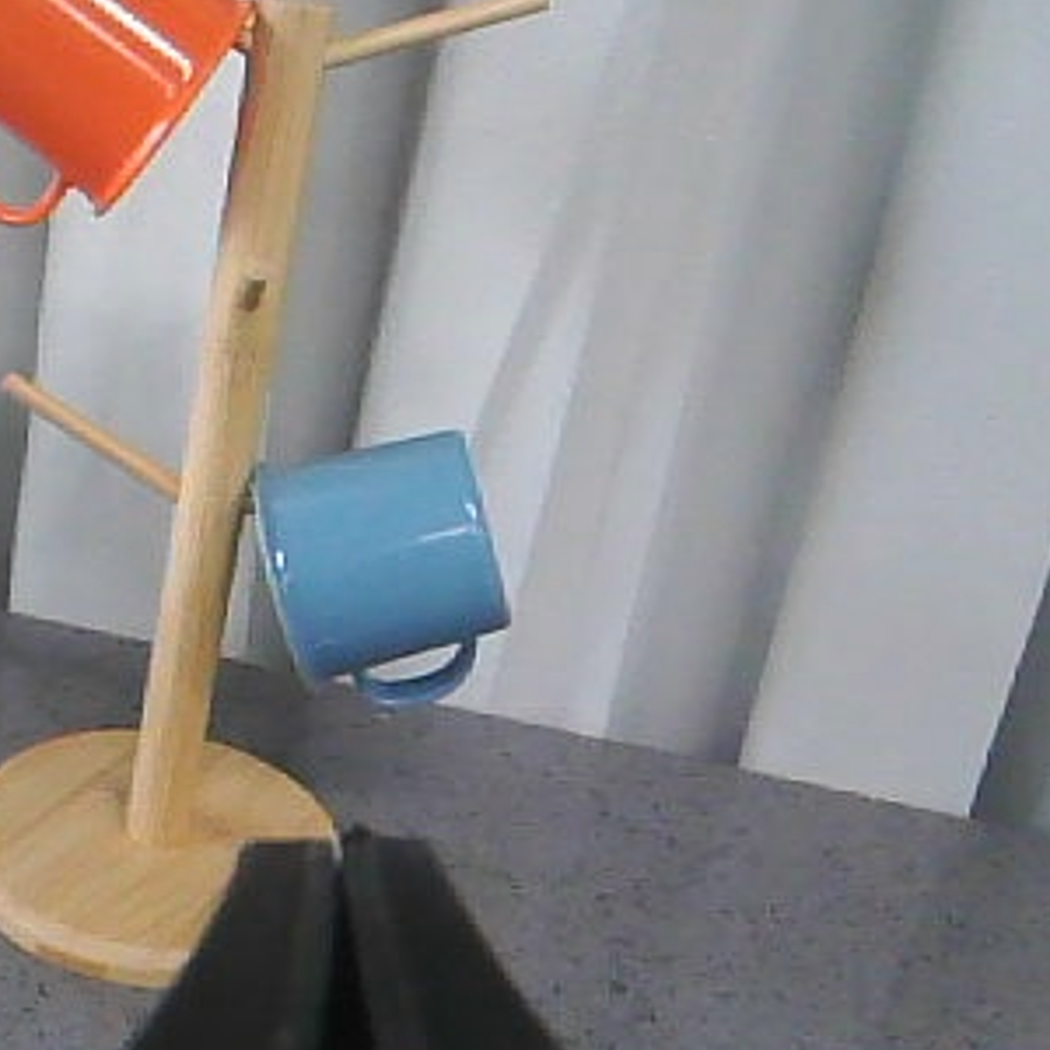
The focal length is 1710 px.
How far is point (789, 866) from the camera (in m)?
0.64
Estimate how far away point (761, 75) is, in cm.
59.4
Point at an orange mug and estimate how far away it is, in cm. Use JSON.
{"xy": [75, 26], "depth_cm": 45.0}
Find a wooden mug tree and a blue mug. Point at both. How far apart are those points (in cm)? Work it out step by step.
Wooden mug tree: pixel (99, 848), depth ≈ 56.3 cm
Blue mug: pixel (379, 551), depth ≈ 51.0 cm
Gap across the image ≈ 13.4 cm
Depth gap = 56.3 - 51.0 = 5.3 cm
Straight-line distance = sqrt(gap across the image^2 + depth gap^2) = sqrt(13.4^2 + 5.3^2) = 14.4 cm
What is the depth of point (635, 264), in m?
0.62
